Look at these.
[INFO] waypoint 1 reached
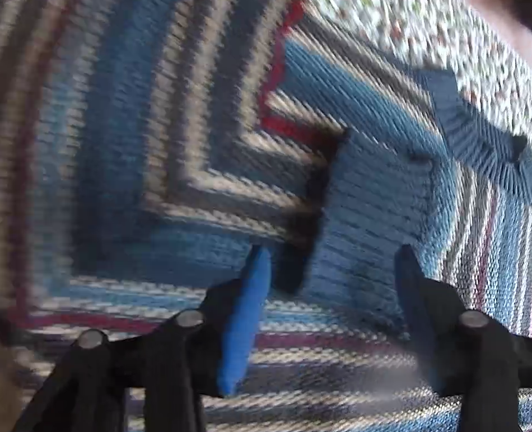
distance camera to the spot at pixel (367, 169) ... 17 cm
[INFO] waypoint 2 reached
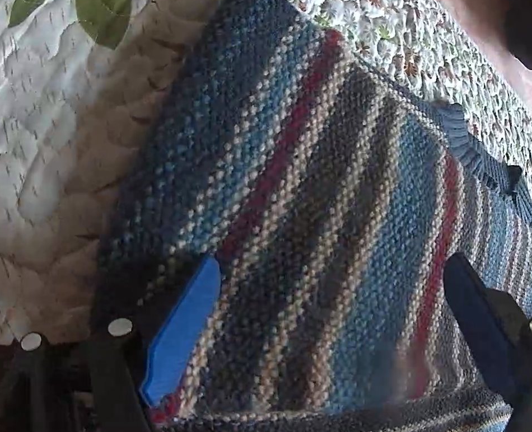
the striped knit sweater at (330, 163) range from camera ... 14 cm
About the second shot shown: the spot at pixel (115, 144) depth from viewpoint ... 12 cm
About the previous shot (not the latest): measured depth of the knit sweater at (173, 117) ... 14 cm
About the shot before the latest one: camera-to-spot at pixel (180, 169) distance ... 14 cm
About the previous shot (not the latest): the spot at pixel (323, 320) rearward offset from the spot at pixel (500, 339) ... 10 cm
